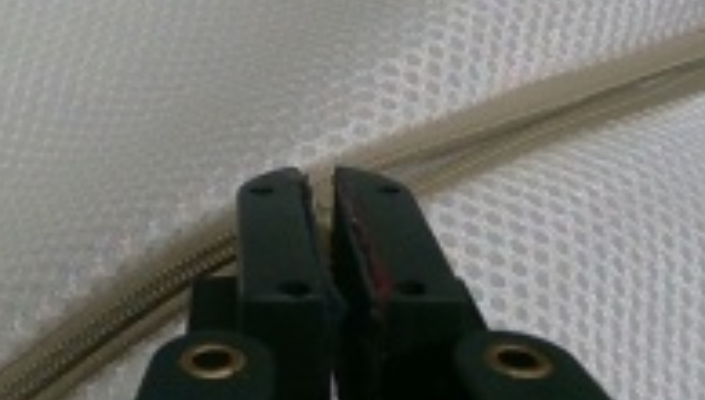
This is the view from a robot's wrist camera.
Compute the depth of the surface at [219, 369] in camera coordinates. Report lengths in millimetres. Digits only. 71
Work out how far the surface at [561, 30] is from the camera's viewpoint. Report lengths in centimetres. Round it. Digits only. 18
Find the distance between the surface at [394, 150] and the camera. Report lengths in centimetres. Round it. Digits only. 15
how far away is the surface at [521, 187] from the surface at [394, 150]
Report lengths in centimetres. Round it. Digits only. 3
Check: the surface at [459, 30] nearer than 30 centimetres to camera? yes
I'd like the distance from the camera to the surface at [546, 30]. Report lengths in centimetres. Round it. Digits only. 18
